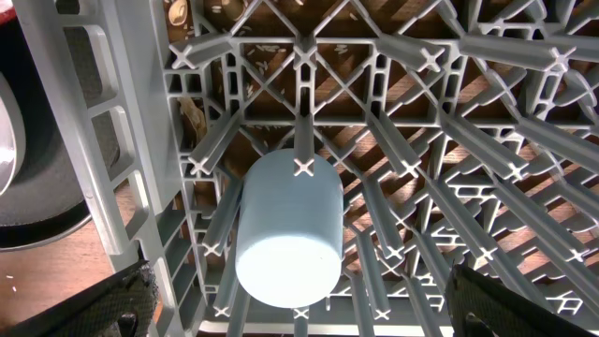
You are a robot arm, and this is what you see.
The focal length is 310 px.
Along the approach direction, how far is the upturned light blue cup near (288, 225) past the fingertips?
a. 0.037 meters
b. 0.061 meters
b.
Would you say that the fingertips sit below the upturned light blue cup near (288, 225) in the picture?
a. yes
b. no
a.
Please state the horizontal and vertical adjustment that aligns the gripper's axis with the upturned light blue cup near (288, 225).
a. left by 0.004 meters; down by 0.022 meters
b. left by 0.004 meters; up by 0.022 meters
a.
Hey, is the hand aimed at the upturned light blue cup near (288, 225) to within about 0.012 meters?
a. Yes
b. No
b.
